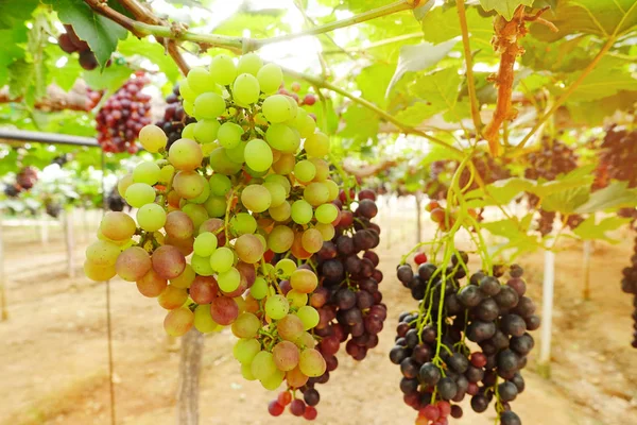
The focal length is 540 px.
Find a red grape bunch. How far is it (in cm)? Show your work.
Location: (343, 295)
Endpoints: (311, 419), (368, 189)
Span in the image = sqrt((368 - 311)^2 + (419 - 189)^2) = 237 px
Actual span ≈ 27.8 cm
Depth = focal length * actual span / span in the image = 540 * 27.8 / 237 = 63.3 cm
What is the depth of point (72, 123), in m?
1.560
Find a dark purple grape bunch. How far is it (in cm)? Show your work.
Location: (124, 116)
Endpoints: (108, 151), (143, 72)
Span in the image = sqrt((143 - 108)^2 + (151 - 72)^2) = 86 px
Actual span ≈ 18.1 cm
Depth = focal length * actual span / span in the image = 540 * 18.1 / 86 = 113.7 cm
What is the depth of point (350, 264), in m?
0.628
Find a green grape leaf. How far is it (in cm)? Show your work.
Location: (419, 58)
Endpoints: (385, 91), (459, 38)
Span in the image = sqrt((459 - 385)^2 + (91 - 38)^2) = 91 px
Actual span ≈ 10.5 cm
Depth = focal length * actual span / span in the image = 540 * 10.5 / 91 = 62.3 cm
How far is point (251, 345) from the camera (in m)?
0.478
